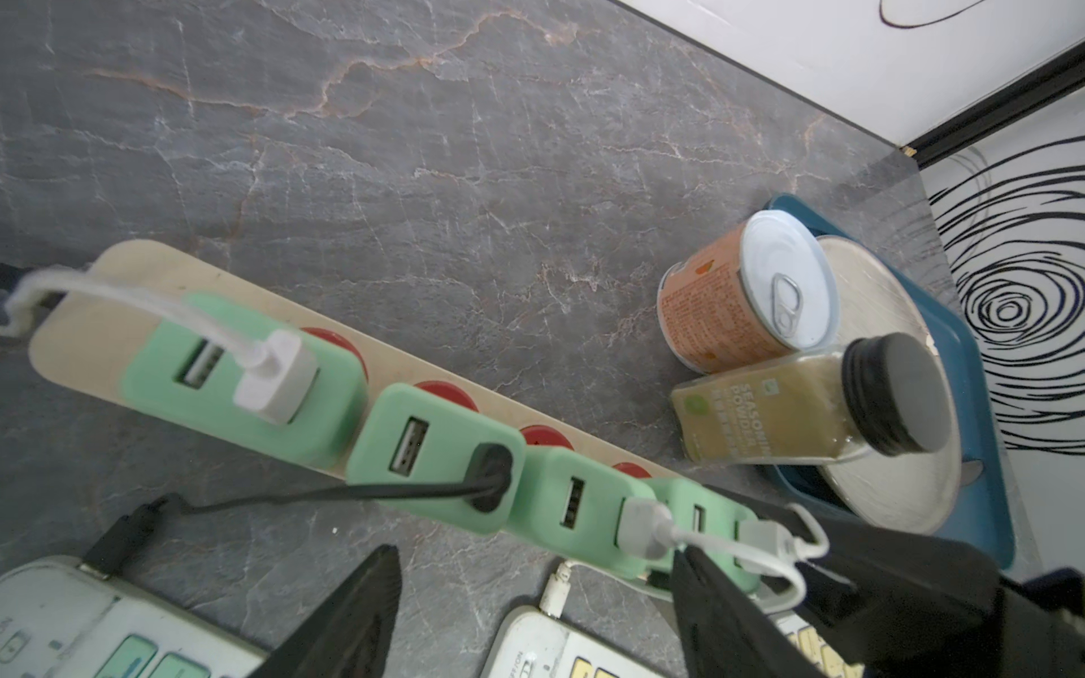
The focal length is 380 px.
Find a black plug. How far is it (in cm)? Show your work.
Pixel: (491, 460)
Opposite edges: (467, 470), (510, 485)
Apparent span = √((510 − 467)² + (485 − 470)²) = 46 px
Real span ≈ 1.1 cm
Distance = focal length × real span / apparent span = 380 × 1.1 / 46 = 9.1 cm
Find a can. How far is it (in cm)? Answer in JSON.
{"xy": [747, 302], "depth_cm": 18.5}
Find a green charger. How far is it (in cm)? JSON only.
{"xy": [570, 495], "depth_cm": 10.7}
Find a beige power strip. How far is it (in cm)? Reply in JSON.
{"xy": [152, 264], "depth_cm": 11.9}
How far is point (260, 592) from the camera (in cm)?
13.2
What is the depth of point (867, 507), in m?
0.242
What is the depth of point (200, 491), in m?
0.132
